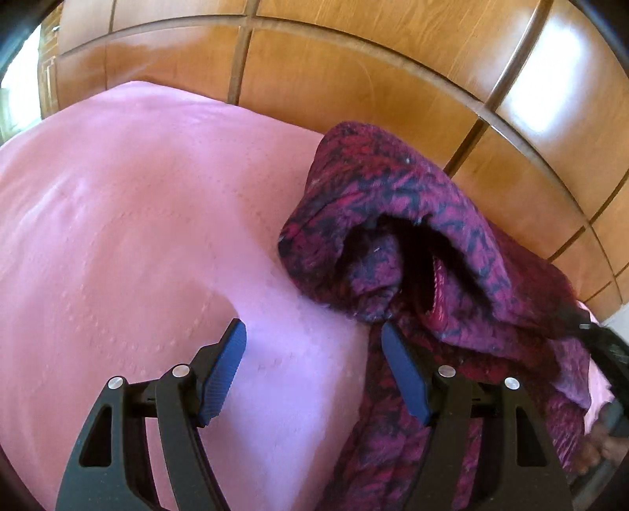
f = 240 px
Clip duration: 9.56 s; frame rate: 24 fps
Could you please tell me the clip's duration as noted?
9.56 s
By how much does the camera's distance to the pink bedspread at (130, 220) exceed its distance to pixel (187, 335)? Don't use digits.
Three centimetres
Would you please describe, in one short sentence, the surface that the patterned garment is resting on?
It is resting on a surface covered in smooth pink fabric.
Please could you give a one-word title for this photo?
Garment
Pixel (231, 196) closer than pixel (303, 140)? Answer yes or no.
Yes
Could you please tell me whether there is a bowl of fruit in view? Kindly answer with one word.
No
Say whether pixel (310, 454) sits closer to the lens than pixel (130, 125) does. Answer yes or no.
Yes
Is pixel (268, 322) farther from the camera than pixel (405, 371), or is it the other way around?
Pixel (268, 322)
